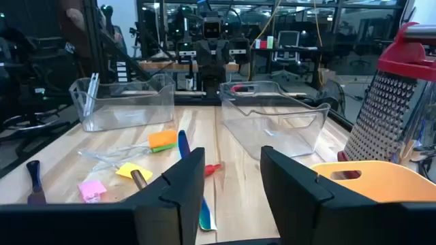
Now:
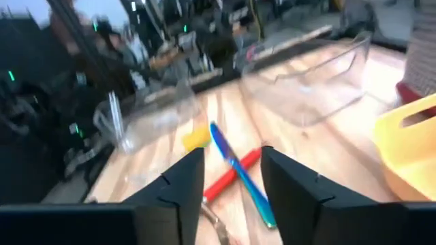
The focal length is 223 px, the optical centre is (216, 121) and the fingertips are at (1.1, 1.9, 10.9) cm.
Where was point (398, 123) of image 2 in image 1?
[329, 174]
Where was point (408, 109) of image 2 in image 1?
[339, 165]
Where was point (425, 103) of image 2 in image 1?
[350, 165]
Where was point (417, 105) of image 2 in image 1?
[346, 165]
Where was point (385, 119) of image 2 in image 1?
[322, 166]
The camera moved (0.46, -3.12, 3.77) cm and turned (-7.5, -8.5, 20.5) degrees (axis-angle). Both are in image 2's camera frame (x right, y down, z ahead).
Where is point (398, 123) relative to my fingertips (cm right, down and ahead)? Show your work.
Match in image 1: (329, 174)
Lens distortion: small
Without the rotation = (329, 174) rotated by (7.5, 8.5, -20.5) degrees = (380, 96)
Parallax in y = 96 - 123 = -27 px
Pixels from centre = 96 - 121 = -25 px
Depth = (focal length × move down - pixels from centre × move ahead) / parallax = (223 × (-3.12) - (-25) × 3.77) / (-27) = (-695.76 - (-94.25)) / (-27) = -601.51 / (-27) = 22.3 cm
Right of the camera ≈ 18.5 cm
Down from the camera ≈ 0.2 cm
Offset = (right, down, depth) - fingertips = (18.5, 0.2, 22.3) - (1.1, 1.9, 10.9) = (17.4, -1.7, 11.4) cm
Is that point where the fingertips would close? no
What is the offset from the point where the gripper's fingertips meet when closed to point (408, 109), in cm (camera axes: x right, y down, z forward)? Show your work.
Match in image 1: (339, 165)
Lens distortion: small
Without the rotation = (339, 165) rotated by (7.5, 8.5, -20.5) degrees = (388, 82)
Parallax in y = 82 - 109 = -27 px
Pixels from centre = 82 - 121 = -39 px
Depth = (focal length × move down - pixels from centre × move ahead) / parallax = (223 × (-3.12) - (-39) × 3.77) / (-27) = (-695.76 - (-147.03)) / (-27) = -548.73 / (-27) = 20.3 cm
Right of the camera ≈ 17.7 cm
Down from the camera ≈ -1.2 cm
Offset = (right, down, depth) - fingertips = (17.7, -1.2, 20.3) - (1.1, 1.9, 10.9) = (16.6, -3.1, 9.4) cm
Is that point where the fingertips would close? no
